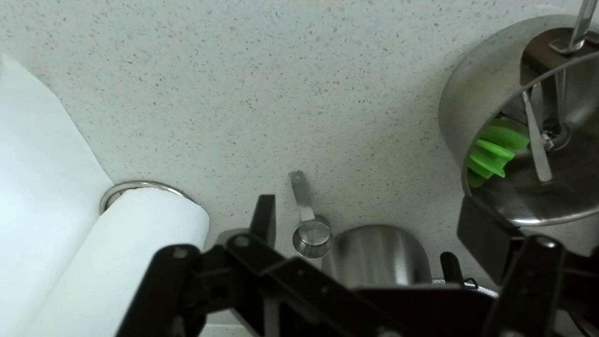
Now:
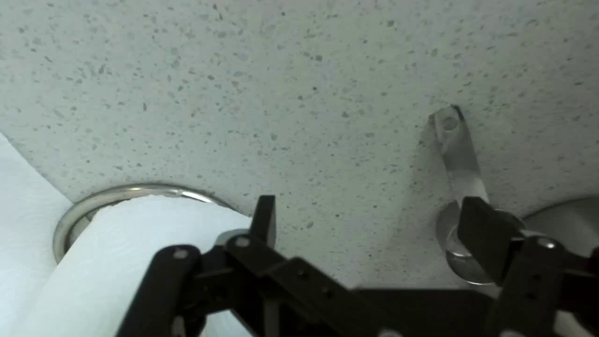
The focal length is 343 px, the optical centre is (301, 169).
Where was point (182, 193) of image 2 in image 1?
[167, 188]
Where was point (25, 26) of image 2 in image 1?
[113, 115]
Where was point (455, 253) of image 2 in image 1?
[304, 241]
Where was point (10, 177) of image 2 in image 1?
[89, 168]
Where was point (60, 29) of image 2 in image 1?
[127, 118]
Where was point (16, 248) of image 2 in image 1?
[81, 201]
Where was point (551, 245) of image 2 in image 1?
on the gripper
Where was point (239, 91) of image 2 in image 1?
[199, 150]
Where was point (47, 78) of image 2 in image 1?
[117, 133]
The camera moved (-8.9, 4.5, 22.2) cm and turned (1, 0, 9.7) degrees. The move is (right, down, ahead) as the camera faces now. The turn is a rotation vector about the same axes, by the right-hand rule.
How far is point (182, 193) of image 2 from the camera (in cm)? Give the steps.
In image 1: (167, 188)
Lens distortion: small
Without the rotation = (167, 188) rotated by (-1, 0, -9.7) degrees = (172, 216)
Shift in y = 216 - 193 = 23 px
Pixels from centre = 216 - 169 = 47 px
Depth = (focal length * move down - pixels from centre * move ahead) / shift = (343 * 4.5 - 47 * 22.2) / 23 = (1543.5 - 1043.4) / 23 = 500.1 / 23 = 21.7 cm
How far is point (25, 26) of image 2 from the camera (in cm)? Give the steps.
In image 1: (113, 115)
Lens distortion: small
Without the rotation = (113, 115) rotated by (-1, 0, -9.7) degrees = (107, 153)
Shift in y = 153 - 26 = 127 px
Pixels from centre = 153 - 169 = -16 px
Depth = (focal length * move down - pixels from centre * move ahead) / shift = (343 * 4.5 - (-16) * 22.2) / 127 = (1543.5 - (-355.2)) / 127 = 1898.7 / 127 = 15.0 cm
